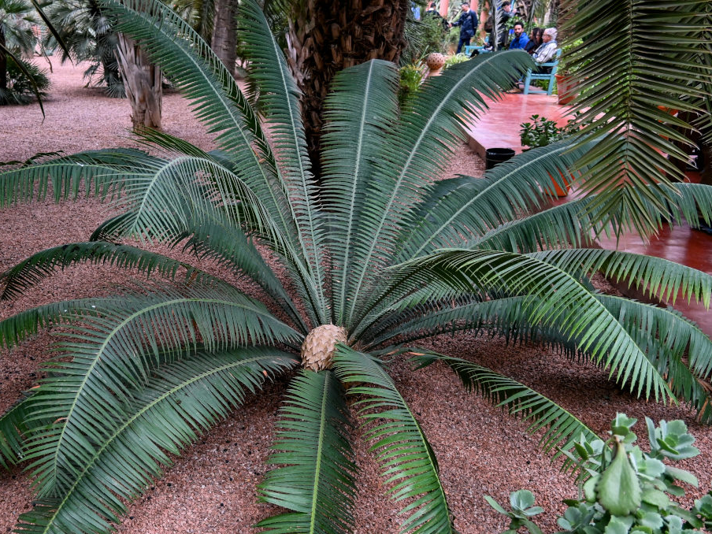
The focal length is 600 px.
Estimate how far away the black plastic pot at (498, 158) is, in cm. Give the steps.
Edge pixels: (485, 155), (514, 155)
Actual size ~ 28.0 cm
Size in pixels = 514 - 485 = 29 px
Distance from the camera = focal length * actual size / size in pixels = 600 * 28.0 / 29 = 579.3 cm
